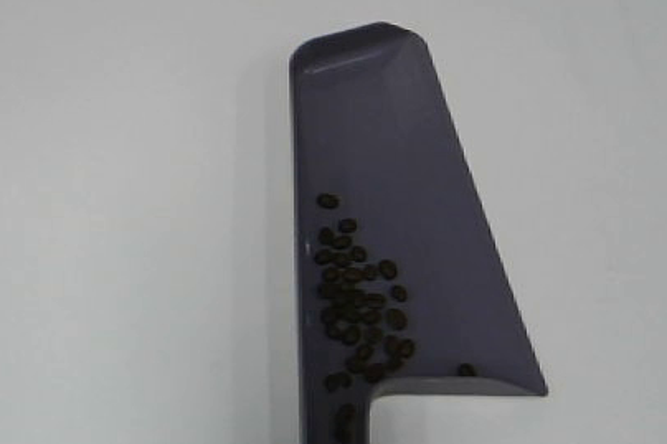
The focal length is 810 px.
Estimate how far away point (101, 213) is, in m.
0.446
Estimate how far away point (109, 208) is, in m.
0.447
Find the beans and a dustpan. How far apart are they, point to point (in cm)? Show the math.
Beans: at (365, 302), depth: about 42.2 cm
Dustpan: at (397, 169), depth: about 45.9 cm
Difference across the image: about 8.0 cm
Depth difference = 45.9 - 42.2 = 3.7 cm
Distance = sqrt(difference across the image^2 + depth difference^2) = sqrt(8.0^2 + 3.7^2) = 8.8 cm
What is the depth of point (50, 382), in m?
0.407
